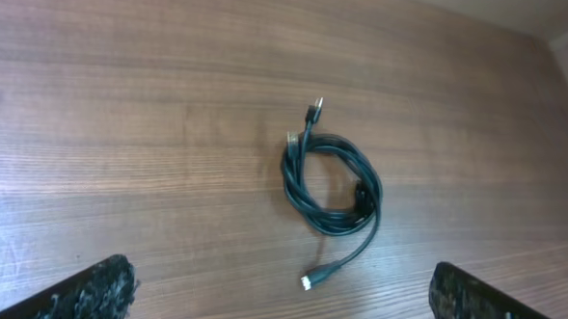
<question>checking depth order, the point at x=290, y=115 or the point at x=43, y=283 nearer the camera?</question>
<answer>point at x=43, y=283</answer>
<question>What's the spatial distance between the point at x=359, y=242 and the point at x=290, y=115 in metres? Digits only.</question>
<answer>0.182</answer>
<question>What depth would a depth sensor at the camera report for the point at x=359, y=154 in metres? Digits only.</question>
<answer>0.396</answer>
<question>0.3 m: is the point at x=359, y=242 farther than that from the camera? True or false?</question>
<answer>True</answer>
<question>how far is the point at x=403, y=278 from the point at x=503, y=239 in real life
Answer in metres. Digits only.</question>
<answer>0.225</answer>
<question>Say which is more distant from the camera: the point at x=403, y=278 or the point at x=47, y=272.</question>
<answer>point at x=403, y=278</answer>
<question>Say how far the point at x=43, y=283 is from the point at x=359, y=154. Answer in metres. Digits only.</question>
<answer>0.342</answer>
